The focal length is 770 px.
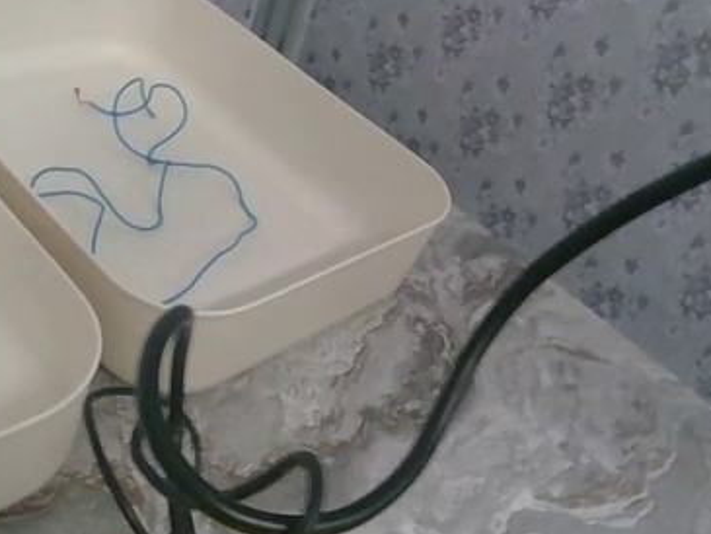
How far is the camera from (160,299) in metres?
0.45

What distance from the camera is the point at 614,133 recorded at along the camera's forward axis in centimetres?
63.4

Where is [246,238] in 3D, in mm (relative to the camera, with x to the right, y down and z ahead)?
(-75, -19, 524)

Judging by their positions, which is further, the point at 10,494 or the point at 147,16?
the point at 147,16

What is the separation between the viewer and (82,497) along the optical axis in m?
0.34

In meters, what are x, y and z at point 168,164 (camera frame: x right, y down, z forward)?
(-0.136, -0.074, 0.554)

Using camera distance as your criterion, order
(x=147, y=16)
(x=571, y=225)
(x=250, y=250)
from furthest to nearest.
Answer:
(x=571, y=225) > (x=147, y=16) > (x=250, y=250)

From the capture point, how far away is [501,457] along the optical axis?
0.46 meters

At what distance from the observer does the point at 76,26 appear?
612 millimetres

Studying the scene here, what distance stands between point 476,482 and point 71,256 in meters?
0.25

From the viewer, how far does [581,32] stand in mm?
630

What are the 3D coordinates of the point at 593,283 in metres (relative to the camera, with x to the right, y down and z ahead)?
(0.200, 0.016, 0.678)

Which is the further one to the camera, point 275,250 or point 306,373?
point 275,250

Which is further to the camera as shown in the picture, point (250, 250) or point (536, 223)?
point (536, 223)

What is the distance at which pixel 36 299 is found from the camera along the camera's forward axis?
0.35 meters

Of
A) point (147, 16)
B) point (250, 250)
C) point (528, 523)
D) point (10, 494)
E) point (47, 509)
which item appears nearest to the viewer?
point (10, 494)

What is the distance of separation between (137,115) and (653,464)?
17.34 inches

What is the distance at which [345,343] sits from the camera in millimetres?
483

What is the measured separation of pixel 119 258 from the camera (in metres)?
0.46

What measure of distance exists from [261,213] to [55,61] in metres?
0.22

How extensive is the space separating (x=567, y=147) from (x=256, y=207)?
27.2cm

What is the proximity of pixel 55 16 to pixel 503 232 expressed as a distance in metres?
0.42

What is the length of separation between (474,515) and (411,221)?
20.2 cm
